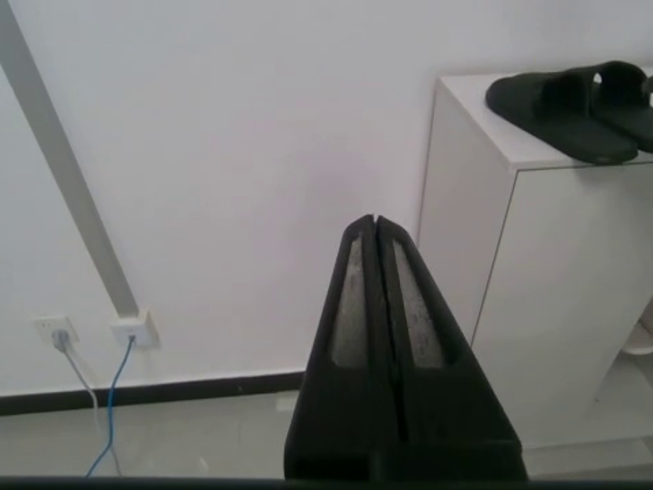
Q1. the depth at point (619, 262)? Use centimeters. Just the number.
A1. 45.7

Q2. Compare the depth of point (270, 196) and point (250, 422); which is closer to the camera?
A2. point (270, 196)

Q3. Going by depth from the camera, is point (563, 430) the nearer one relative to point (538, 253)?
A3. no

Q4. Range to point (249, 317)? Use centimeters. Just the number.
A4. 76.6

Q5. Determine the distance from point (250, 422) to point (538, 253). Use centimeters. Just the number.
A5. 63.4

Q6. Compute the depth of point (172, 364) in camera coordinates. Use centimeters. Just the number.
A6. 81.6

